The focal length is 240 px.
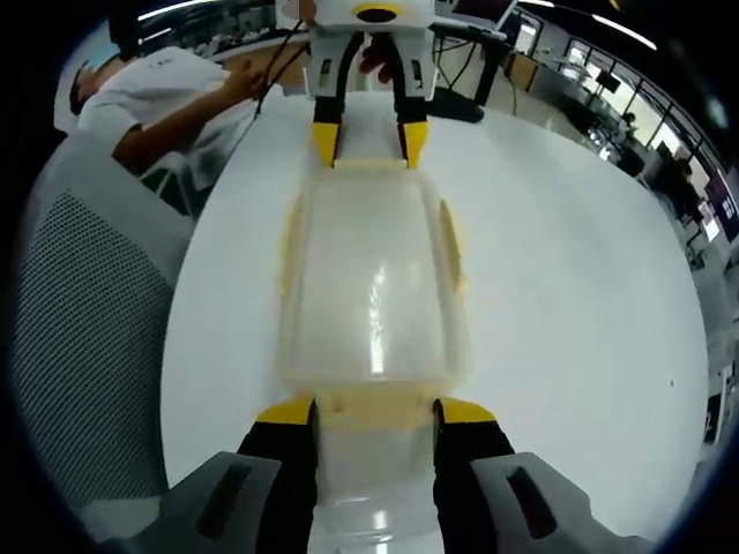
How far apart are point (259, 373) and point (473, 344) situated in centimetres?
13.7

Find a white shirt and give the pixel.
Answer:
[150, 97]

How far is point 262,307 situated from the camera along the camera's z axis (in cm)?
14.9

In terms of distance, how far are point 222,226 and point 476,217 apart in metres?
0.22

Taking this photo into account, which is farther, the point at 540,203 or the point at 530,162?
the point at 530,162

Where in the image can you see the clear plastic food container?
[372, 289]

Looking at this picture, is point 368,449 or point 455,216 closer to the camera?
point 368,449

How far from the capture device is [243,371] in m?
0.13

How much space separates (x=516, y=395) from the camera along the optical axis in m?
0.13

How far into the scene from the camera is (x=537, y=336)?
14.9 cm

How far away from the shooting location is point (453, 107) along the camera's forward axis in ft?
0.84

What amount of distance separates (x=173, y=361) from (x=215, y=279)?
2.81 inches

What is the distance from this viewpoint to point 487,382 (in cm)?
13.5

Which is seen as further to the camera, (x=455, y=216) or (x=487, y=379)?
(x=455, y=216)

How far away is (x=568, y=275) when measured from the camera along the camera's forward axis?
17.3cm

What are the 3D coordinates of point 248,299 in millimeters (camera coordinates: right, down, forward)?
(-85, 10, 151)

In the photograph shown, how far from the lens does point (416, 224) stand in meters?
0.18

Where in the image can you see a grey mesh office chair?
(81, 323)

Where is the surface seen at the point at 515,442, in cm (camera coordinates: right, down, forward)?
(9.4, 10.6, 11.7)

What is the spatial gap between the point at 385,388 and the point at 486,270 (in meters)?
0.11
